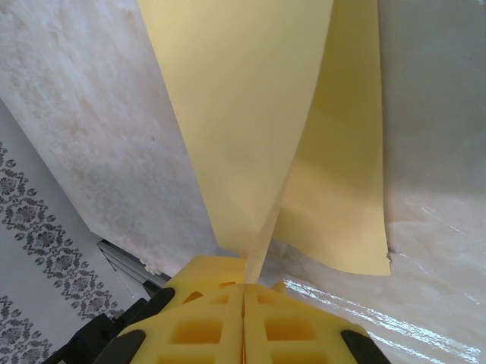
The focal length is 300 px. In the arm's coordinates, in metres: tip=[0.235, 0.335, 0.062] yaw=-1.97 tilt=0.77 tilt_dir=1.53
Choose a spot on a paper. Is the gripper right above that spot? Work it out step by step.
Paper: pixel (331, 219)
Where the gripper would land: (325, 213)
Error right in the picture ≈ 0.003 m
Error up in the picture ≈ -0.001 m
Picture right, in the arm's axes = (cos(yaw), sin(yaw)) = (cos(-1.97), sin(-1.97)) = (-0.389, -0.921)
Picture up, in the arm's axes = (-sin(yaw), cos(yaw)) = (0.921, -0.389)
Move = error right × picture right + error up × picture up = 0.003 × (-0.389, -0.921) + (-0.001) × (0.921, -0.389) = (-0.002, -0.002) m
Goal = tip + move = (0.235, 0.335) + (-0.002, -0.002) = (0.233, 0.333) m
Distance to move = √((-0.002)² + (-0.002)²) = 0.003 m
Lined up (within 0.02 m)? 0.003 < 0.02, so yes
